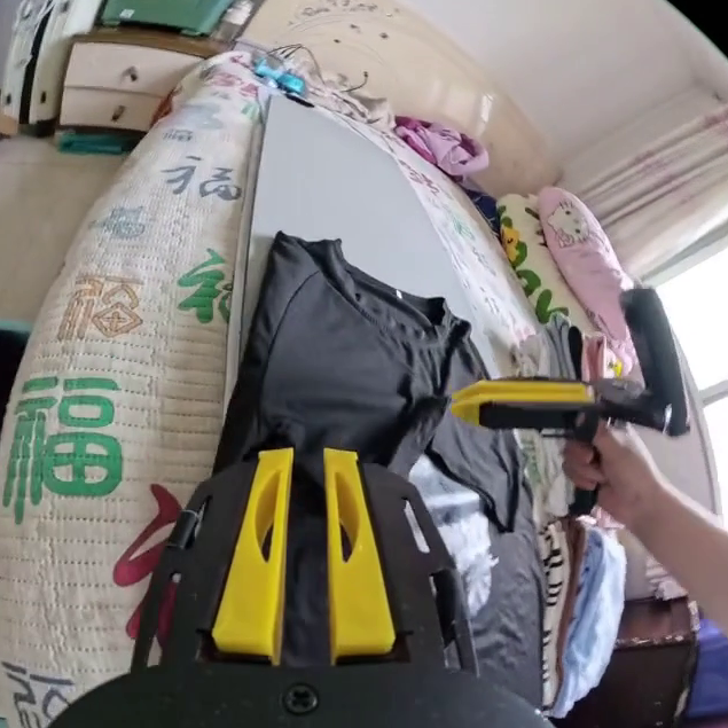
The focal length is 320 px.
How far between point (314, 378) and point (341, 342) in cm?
6.1

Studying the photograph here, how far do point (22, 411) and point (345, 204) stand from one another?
0.530m

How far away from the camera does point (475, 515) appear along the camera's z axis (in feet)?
1.085

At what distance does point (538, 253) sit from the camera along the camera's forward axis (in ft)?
4.242

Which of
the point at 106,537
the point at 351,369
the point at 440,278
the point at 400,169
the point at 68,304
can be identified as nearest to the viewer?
the point at 106,537

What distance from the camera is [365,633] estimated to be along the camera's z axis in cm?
5.1

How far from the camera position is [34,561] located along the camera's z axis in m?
0.095

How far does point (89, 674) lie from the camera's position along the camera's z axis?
7.5 centimetres

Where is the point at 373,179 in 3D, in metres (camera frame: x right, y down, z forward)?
(0.035, -0.432, 0.709)

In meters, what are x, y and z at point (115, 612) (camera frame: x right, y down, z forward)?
(-0.142, 0.137, 0.108)

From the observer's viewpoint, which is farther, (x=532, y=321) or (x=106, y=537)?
(x=532, y=321)

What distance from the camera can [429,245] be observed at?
2.232ft

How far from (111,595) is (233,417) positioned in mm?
147

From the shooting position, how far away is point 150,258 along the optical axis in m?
0.262

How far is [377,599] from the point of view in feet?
0.193

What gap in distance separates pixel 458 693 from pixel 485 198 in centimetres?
188.9

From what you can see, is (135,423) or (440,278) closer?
(135,423)

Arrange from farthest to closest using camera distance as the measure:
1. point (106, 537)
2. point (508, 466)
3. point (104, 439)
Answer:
point (508, 466), point (104, 439), point (106, 537)

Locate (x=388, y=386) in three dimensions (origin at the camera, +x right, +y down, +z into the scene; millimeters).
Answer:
(25, 23, 339)

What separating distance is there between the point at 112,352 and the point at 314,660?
268 mm

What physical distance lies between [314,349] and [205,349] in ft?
0.324

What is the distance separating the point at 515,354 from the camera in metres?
0.681

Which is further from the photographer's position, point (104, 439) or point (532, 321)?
point (532, 321)
